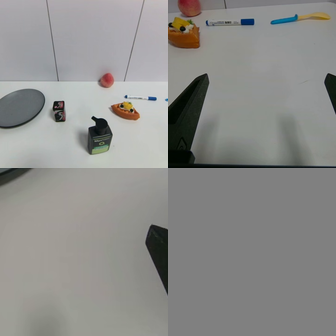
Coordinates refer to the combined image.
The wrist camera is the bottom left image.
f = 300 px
- What depth does the camera see the spot at x=137, y=264 at?
- 269 mm
- What depth does the camera see the spot at x=143, y=303 at?
- 252 mm
- What depth does the camera see the spot at x=31, y=197 at?
- 316 mm
